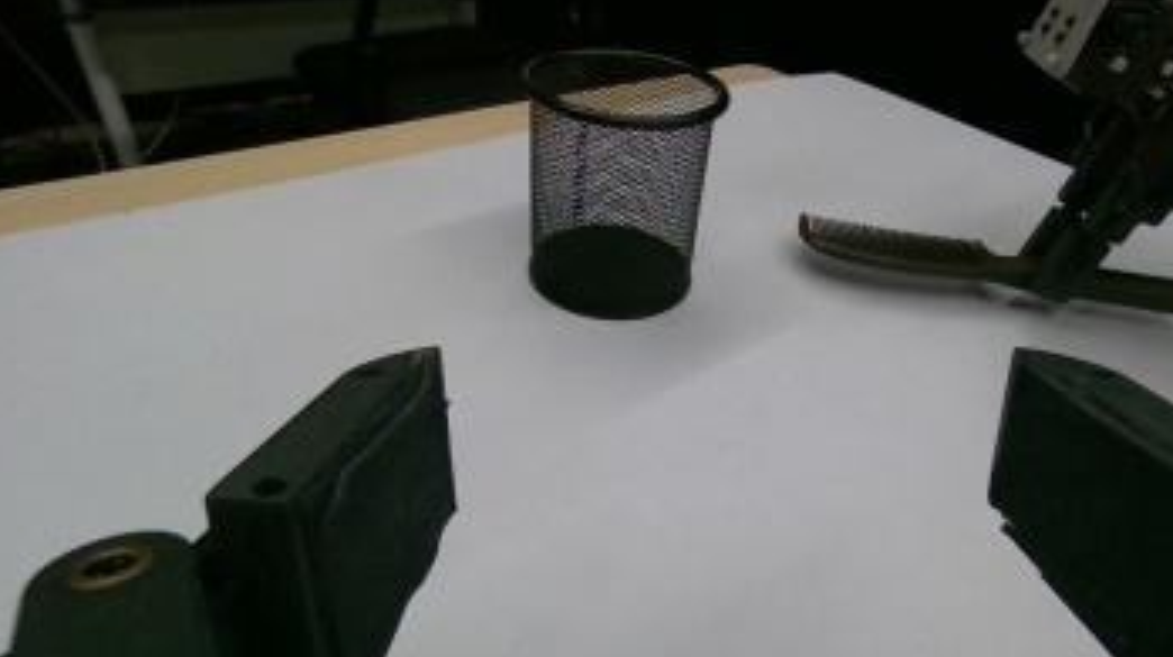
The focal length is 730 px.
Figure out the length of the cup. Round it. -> close to 13 cm
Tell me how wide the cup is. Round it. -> It measures about 8 cm.
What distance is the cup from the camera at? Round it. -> Roughly 32 cm.
